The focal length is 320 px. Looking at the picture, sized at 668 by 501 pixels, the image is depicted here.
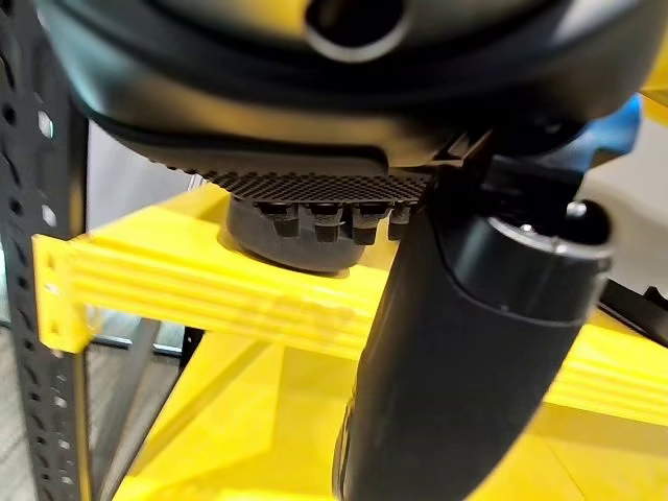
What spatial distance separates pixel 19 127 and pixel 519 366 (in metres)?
0.314

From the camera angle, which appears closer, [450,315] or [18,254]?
[450,315]

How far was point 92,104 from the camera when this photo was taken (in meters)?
0.054

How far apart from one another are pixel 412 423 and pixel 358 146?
0.068 meters

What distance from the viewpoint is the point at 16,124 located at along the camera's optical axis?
0.679ft

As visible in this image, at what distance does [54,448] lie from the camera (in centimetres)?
33.3

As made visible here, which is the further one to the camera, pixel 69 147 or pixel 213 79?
pixel 69 147

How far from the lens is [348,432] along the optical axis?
103 mm

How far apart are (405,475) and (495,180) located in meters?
0.082

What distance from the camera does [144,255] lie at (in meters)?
0.250

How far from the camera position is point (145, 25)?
41mm

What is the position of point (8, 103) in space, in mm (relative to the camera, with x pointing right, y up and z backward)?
(-223, 106, -202)

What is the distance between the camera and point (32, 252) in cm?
23.6

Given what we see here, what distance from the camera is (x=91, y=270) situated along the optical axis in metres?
0.245

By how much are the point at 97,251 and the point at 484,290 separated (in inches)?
11.18

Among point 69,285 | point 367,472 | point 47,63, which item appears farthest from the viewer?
point 69,285

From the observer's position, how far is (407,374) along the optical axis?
7.7 centimetres

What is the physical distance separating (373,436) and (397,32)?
0.301ft

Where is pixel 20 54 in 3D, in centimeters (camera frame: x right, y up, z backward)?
(-20.7, 13.3, -19.2)

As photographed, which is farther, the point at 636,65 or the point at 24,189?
the point at 24,189

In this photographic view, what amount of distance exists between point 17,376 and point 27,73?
26.0 cm

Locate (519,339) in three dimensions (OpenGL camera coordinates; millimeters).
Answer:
(35, -15, -64)

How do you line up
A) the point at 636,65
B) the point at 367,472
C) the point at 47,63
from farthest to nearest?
the point at 47,63 > the point at 367,472 > the point at 636,65
